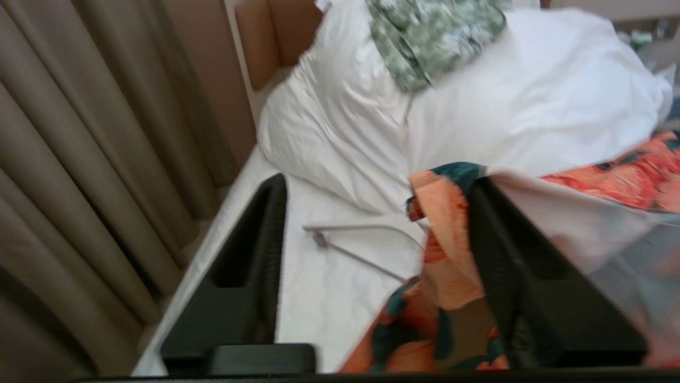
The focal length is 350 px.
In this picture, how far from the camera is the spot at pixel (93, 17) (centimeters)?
121.9
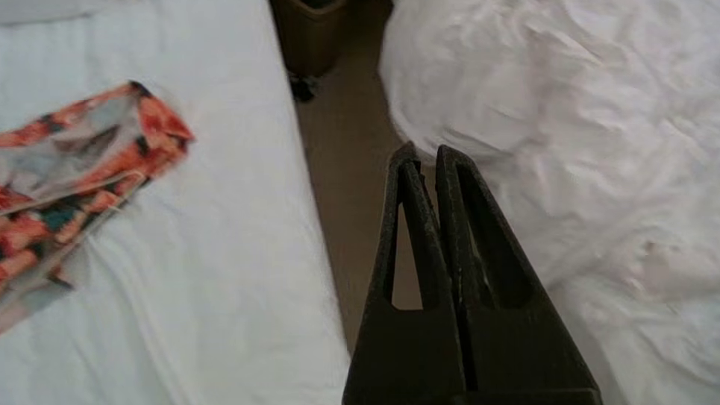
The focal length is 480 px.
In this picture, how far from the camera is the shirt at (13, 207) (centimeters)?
68.5
